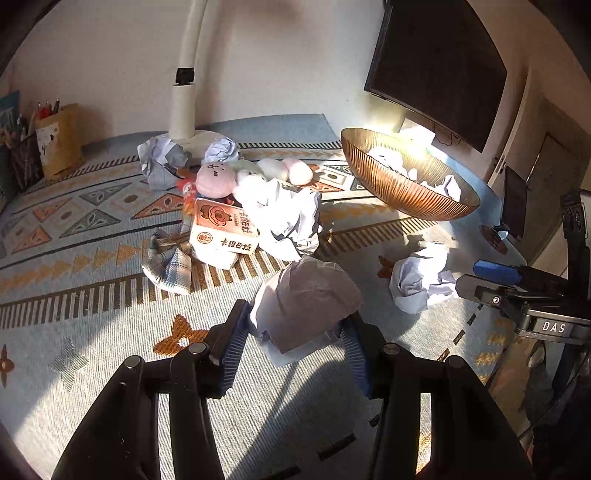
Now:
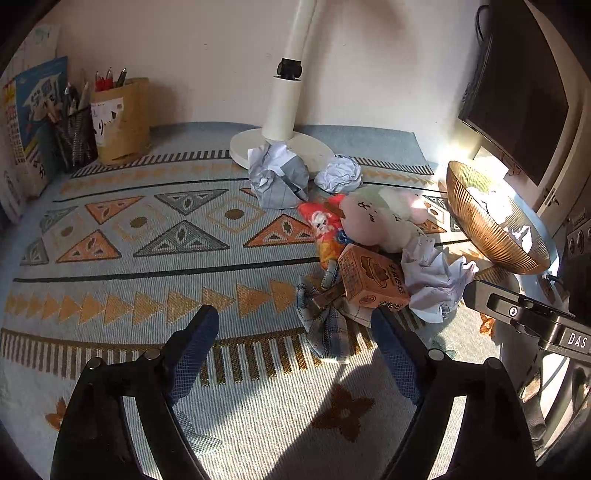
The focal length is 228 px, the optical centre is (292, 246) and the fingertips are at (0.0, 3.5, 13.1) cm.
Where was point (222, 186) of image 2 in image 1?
[128, 181]
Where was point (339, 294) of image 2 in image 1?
[187, 238]
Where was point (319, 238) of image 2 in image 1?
[184, 202]
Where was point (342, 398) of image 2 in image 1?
[181, 327]
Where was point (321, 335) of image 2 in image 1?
[164, 269]
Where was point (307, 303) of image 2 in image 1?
[156, 245]
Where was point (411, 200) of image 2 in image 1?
[290, 164]
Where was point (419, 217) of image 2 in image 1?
[299, 177]
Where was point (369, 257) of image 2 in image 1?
[213, 206]
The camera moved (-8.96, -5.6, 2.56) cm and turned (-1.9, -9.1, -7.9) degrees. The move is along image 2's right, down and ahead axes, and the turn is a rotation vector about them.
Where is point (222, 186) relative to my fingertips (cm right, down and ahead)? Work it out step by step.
Match in image 1: (128, 181)
Lens distortion: too large to triangulate
Depth ~ 24.2 cm
Right of the camera ~ -8.0 cm
Down from the camera ~ -6.8 cm
From the fingertips = (right, down, depth) - fingertips = (-8.0, -6.8, 24.2) - (0.0, 3.5, 13.1) = (-8.0, -10.3, 11.1) cm
Would closing now pinch that exact spot? no
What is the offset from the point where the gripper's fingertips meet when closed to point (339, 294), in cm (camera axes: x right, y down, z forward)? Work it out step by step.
Match in image 1: (187, 238)
Lens distortion: too large to triangulate
Depth ~ 15.8 cm
Right of the camera = (x - centre x) * depth / focal length = (339 - 292) * 15.8 / 228 = 3.3 cm
Down from the camera = (y - centre y) * depth / focal length = (294 - 246) * 15.8 / 228 = 3.3 cm
From the fingertips = (right, down, depth) - fingertips = (3.3, 3.3, 15.8) - (0.0, 3.5, 13.1) = (3.3, -0.2, 2.7) cm
Would closing now pinch that exact spot? no
